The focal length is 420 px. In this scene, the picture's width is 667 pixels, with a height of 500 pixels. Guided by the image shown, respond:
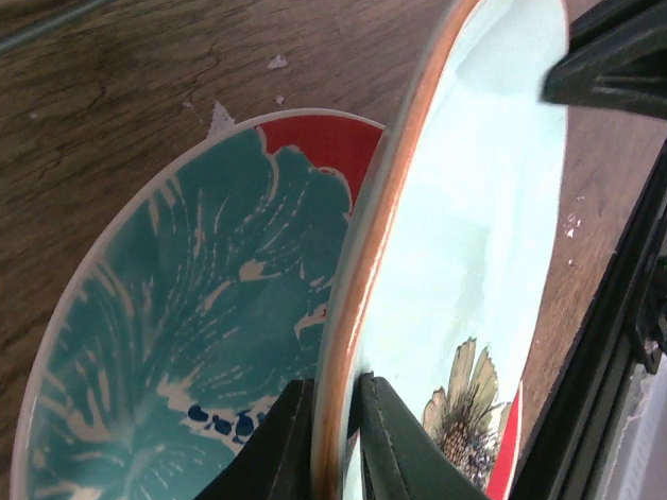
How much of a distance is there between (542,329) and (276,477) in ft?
0.935

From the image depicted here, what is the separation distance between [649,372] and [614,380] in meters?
0.073

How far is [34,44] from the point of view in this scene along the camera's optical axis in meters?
0.125

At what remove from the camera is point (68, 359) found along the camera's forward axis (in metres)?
0.100

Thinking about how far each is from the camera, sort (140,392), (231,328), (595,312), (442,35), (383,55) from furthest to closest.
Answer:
(595,312)
(383,55)
(231,328)
(140,392)
(442,35)

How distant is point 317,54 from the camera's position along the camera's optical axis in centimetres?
19.2

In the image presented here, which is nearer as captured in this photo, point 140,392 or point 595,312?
point 140,392

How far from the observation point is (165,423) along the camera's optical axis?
12.2 cm

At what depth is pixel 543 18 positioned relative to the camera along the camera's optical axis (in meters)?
0.131

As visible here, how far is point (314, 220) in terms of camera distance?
160 millimetres

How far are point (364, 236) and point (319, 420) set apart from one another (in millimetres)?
34

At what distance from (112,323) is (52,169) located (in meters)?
0.053

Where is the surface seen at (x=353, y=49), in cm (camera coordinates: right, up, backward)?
(1.0, 10.0, -20.7)

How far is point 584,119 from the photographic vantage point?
37.7 cm

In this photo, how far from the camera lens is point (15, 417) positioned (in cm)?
11.4

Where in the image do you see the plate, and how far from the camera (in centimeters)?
[491, 206], 16.0 centimeters

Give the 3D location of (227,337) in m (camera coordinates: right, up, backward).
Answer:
(-0.035, -0.029, -0.139)

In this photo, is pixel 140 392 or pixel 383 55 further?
pixel 383 55
